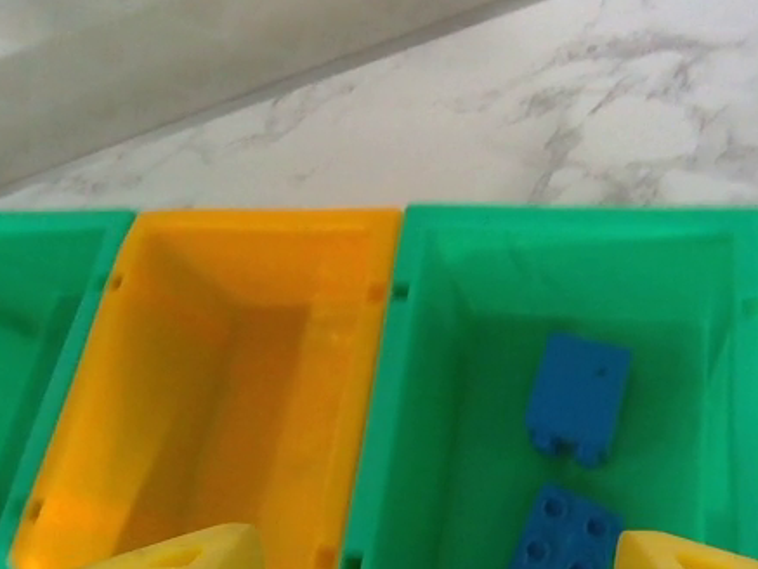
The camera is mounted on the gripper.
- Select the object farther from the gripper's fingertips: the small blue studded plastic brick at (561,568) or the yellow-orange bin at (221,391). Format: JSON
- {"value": "yellow-orange bin"}
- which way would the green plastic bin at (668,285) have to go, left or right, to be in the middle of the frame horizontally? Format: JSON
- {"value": "left"}
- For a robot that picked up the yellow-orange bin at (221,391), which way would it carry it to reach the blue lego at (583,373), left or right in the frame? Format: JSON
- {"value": "right"}
